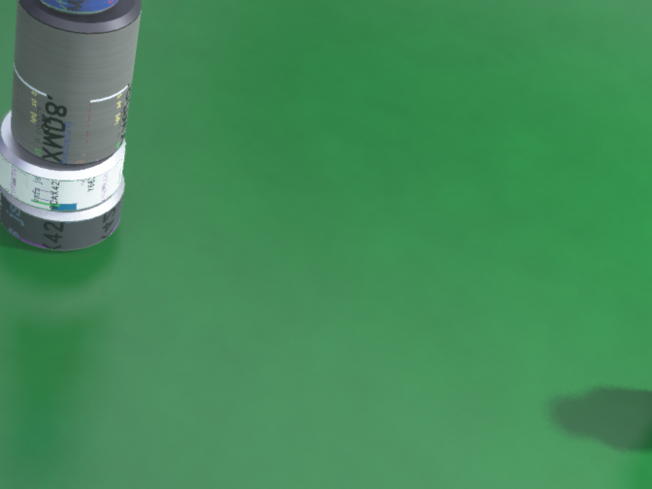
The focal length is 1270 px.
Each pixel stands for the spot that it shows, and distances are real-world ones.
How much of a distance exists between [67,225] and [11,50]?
0.235 meters

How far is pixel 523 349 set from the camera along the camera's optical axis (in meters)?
0.882

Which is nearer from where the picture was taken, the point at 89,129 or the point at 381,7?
the point at 89,129

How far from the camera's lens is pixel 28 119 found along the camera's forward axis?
796mm

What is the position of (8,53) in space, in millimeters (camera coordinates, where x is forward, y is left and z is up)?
(1006, 252, 151)

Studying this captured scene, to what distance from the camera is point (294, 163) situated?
0.980 m

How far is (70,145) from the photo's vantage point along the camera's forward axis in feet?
2.626

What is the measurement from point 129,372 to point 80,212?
4.62 inches

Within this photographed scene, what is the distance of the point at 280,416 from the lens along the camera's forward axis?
2.602ft

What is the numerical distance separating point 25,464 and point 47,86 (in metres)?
0.226

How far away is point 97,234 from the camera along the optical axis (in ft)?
2.817

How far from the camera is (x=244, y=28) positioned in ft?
3.614

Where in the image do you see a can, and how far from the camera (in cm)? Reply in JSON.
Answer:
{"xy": [73, 81], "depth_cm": 76.7}

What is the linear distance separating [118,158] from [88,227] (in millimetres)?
51

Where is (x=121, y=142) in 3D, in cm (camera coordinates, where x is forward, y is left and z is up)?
(83.4, 13.4, 6.7)

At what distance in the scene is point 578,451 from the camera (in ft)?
2.701
